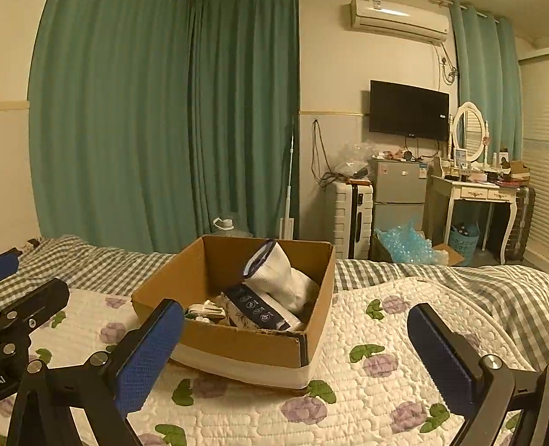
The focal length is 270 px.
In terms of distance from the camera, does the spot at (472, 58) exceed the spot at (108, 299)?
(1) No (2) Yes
2
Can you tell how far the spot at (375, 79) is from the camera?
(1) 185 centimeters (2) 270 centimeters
1
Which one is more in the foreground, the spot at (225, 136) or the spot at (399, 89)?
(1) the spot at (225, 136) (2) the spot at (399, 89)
2
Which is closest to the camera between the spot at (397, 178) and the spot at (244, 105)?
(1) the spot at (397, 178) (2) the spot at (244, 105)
1
